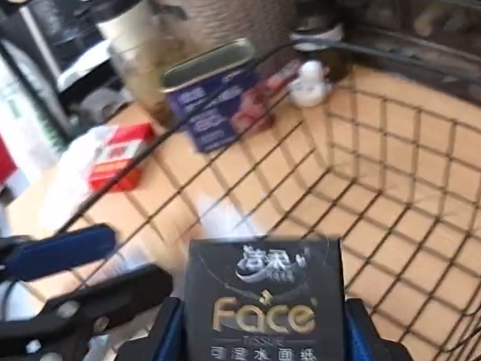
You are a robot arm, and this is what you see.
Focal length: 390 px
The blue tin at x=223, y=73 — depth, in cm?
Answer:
Looks like 33.5 centimeters.
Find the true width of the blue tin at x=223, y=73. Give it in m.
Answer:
0.089 meters or so.
